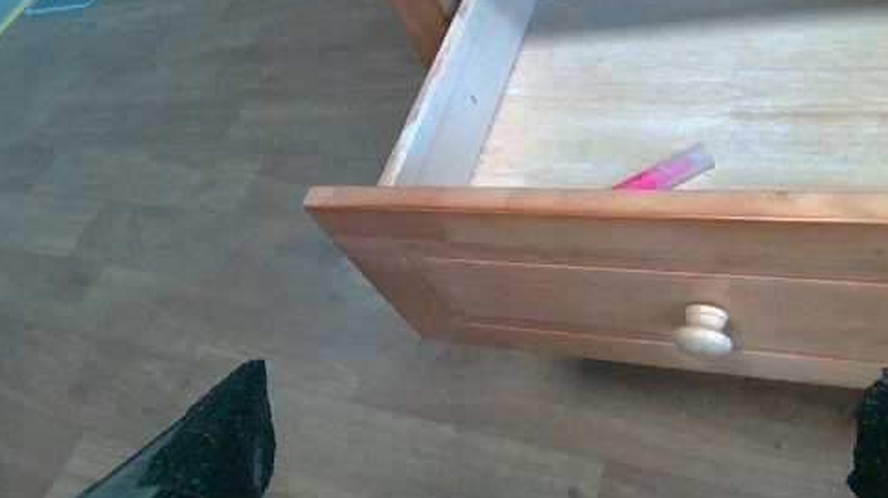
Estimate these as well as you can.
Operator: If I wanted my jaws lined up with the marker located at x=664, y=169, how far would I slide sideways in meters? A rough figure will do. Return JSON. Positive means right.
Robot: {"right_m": 0.09}
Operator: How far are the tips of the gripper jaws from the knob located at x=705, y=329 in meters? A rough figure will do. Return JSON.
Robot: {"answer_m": 0.23}
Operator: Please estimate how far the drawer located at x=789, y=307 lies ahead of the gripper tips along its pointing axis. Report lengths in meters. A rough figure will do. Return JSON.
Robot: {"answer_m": 0.17}
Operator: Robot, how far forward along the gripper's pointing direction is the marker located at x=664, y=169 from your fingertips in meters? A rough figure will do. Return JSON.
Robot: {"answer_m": 0.30}
